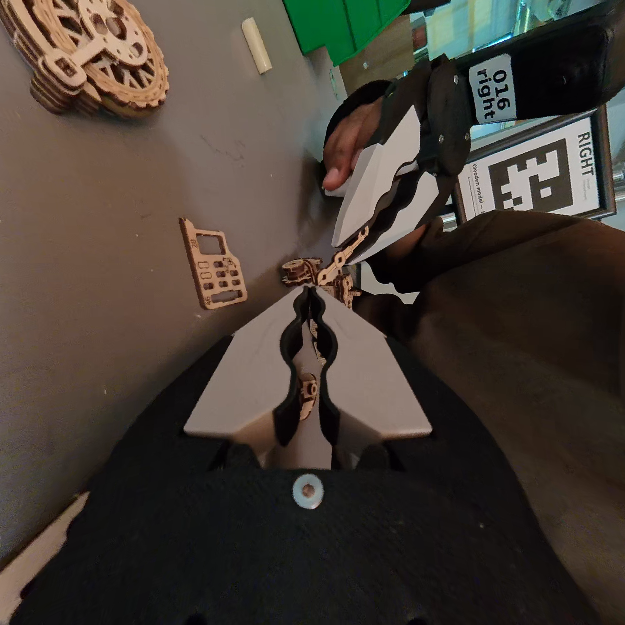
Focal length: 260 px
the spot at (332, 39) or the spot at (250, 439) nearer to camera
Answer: the spot at (250, 439)
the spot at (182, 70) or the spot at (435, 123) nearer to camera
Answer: the spot at (182, 70)
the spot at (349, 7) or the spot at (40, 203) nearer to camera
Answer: the spot at (40, 203)
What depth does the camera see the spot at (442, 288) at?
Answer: 32.0 centimetres
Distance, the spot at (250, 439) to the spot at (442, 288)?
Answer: 31.4 centimetres
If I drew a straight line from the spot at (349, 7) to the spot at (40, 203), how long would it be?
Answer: 30.5 centimetres
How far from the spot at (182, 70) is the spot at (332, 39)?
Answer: 21.4 centimetres
